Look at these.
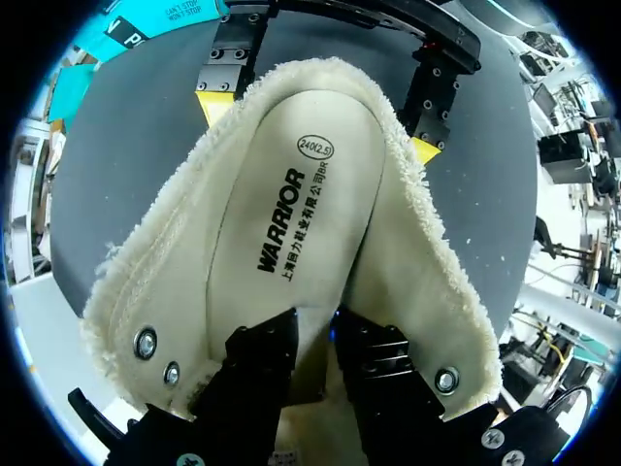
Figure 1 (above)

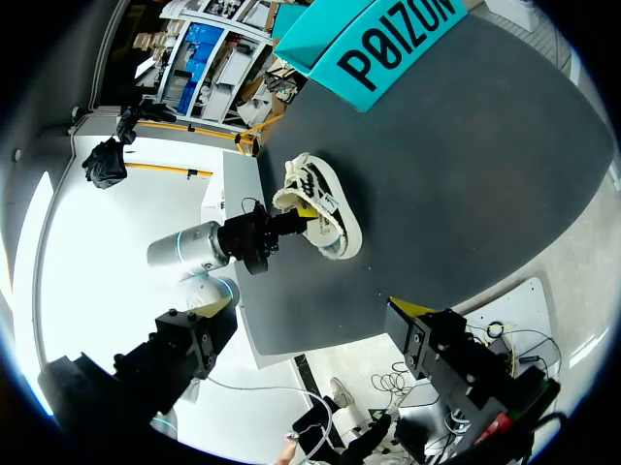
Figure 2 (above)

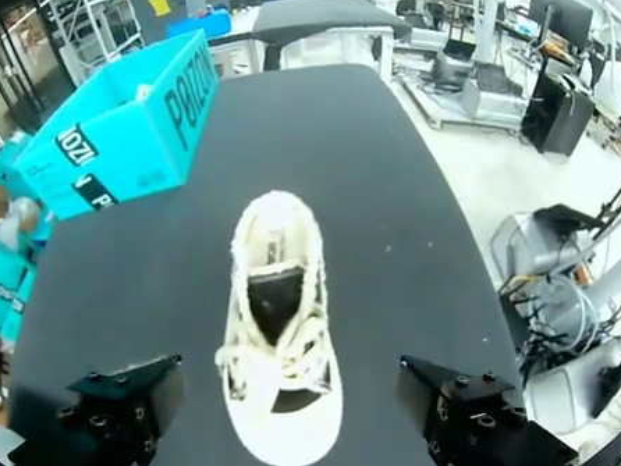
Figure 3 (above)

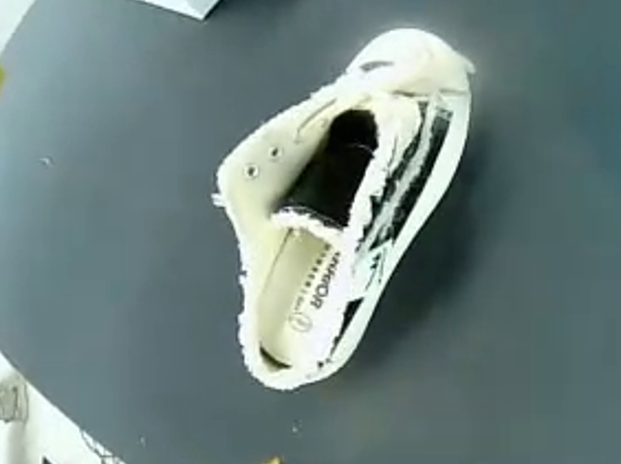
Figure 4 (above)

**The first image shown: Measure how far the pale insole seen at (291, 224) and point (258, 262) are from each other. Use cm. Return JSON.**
{"estimate_cm": 2.3}

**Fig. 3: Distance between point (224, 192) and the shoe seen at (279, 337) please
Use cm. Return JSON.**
{"estimate_cm": 25.6}

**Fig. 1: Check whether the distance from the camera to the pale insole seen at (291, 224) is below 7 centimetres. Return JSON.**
{"estimate": false}

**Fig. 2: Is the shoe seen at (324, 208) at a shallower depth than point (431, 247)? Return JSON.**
{"estimate": false}

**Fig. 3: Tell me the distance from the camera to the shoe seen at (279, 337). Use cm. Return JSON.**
{"estimate_cm": 19.7}

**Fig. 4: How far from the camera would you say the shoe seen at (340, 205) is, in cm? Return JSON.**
{"estimate_cm": 27.3}

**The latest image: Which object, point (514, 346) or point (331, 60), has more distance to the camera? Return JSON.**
{"estimate": "point (331, 60)"}

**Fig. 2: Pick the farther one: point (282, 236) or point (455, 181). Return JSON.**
{"estimate": "point (282, 236)"}

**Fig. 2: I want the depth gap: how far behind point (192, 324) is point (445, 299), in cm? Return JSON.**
{"estimate_cm": 17.3}

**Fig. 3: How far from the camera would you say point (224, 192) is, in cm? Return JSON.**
{"estimate_cm": 39.5}

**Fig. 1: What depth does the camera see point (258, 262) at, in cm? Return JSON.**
{"estimate_cm": 9.2}

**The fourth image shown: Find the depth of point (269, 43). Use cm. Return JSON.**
{"estimate_cm": 38.7}

